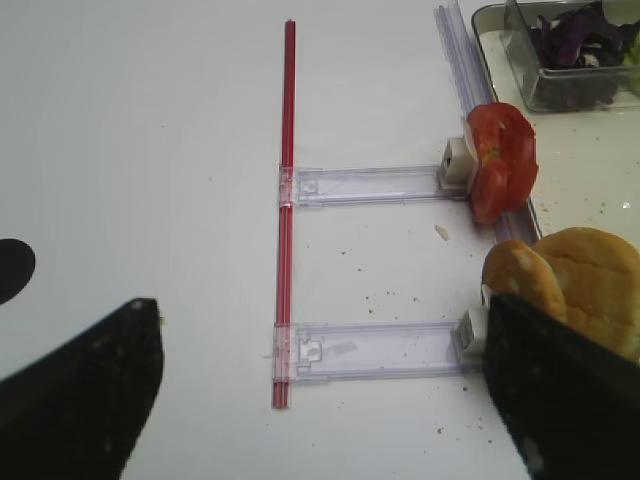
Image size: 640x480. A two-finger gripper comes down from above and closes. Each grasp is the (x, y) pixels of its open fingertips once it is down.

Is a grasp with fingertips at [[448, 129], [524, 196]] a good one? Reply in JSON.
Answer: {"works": false, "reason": "slips"}

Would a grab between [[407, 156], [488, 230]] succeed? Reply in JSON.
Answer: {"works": false, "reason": "slips"}

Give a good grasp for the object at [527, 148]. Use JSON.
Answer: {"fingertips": [[430, 153], [540, 169]]}

